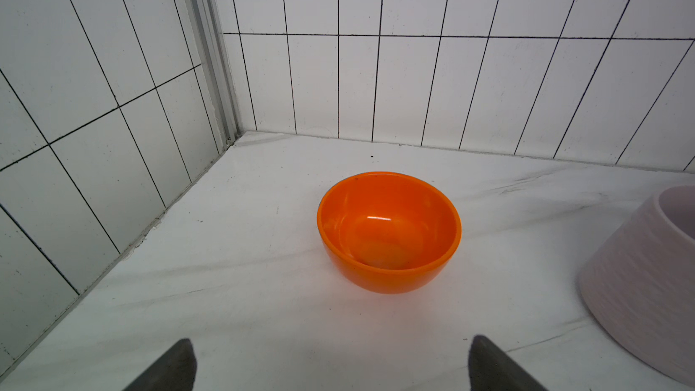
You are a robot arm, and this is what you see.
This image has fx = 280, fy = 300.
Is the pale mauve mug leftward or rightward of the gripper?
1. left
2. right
2
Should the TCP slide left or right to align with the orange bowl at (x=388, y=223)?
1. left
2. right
2
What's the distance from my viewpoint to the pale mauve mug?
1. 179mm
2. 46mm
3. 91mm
1
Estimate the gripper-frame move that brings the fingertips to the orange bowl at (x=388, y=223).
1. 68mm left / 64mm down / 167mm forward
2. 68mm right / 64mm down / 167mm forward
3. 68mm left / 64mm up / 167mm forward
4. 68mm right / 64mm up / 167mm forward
2
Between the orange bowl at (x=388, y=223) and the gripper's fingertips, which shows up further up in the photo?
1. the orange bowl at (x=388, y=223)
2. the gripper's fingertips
1
